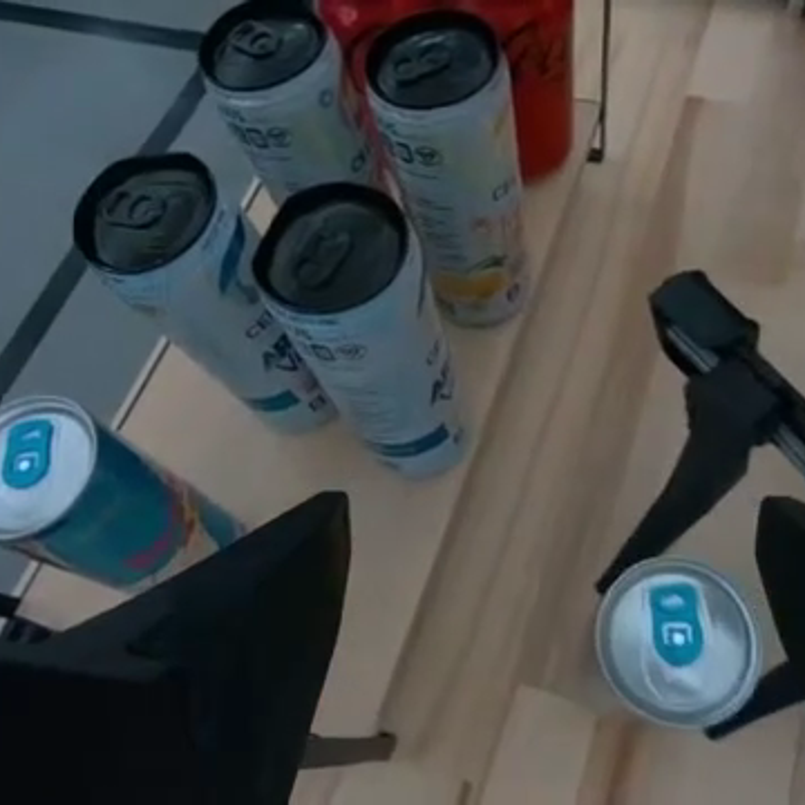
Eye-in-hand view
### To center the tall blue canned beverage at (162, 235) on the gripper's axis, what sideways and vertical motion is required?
left 133mm, up 26mm

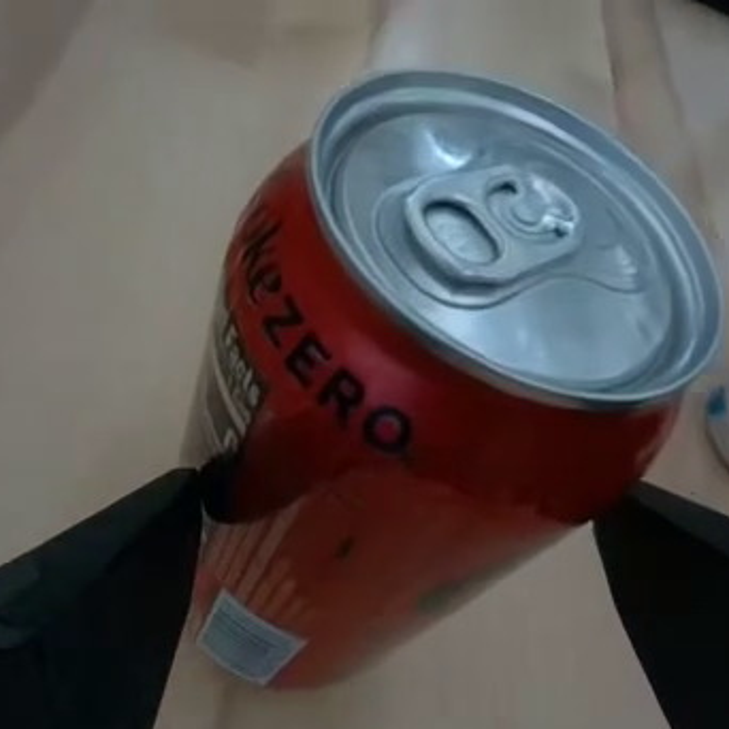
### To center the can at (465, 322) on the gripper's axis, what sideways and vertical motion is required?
right 2mm, up 36mm

